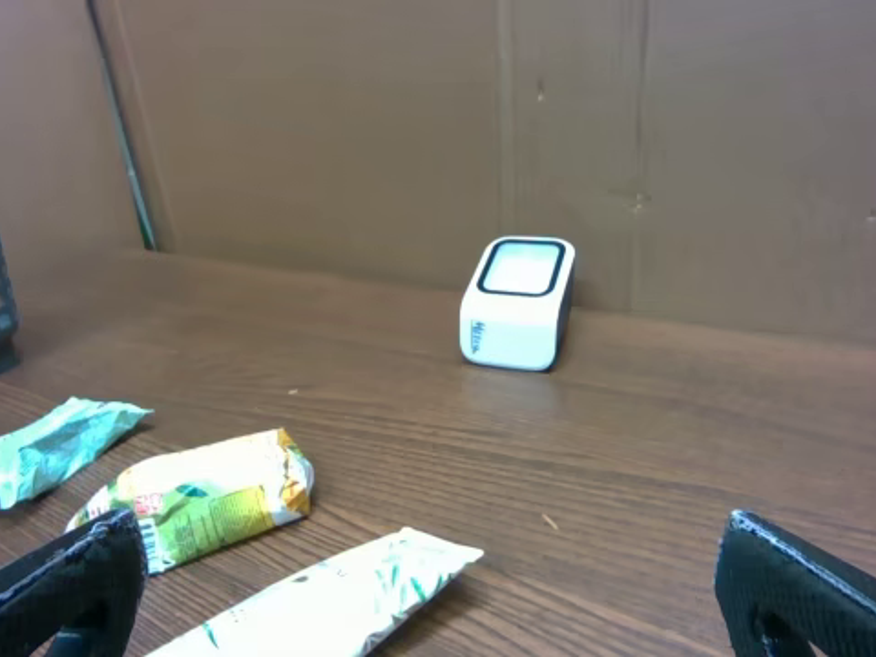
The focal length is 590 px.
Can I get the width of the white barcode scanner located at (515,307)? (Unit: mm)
95 mm
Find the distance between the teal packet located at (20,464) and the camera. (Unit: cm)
40.8 cm
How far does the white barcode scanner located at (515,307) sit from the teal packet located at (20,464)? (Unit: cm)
39.3 cm
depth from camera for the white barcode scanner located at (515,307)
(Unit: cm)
52.0 cm
